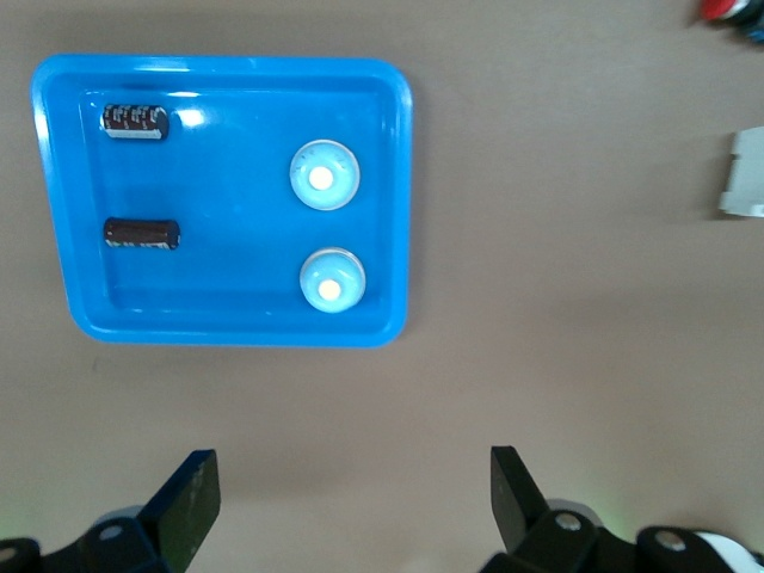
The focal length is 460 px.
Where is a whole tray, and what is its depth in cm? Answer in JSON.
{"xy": [239, 328], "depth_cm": 46.5}
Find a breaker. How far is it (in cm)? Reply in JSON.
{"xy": [746, 174], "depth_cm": 41.7}
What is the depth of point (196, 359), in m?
0.501
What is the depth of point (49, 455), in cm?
54.0
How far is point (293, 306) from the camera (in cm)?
47.9
